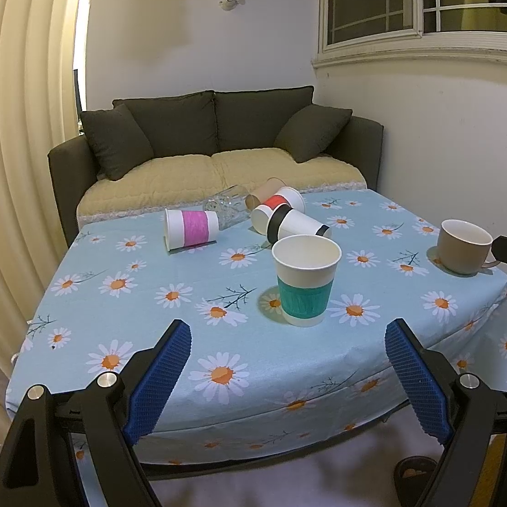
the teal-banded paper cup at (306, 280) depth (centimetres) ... 28
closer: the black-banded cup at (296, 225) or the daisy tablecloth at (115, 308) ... daisy tablecloth
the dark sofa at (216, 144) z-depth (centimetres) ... 135
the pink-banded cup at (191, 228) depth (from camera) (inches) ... 18
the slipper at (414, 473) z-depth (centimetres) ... 43
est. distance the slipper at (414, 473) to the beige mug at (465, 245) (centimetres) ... 51
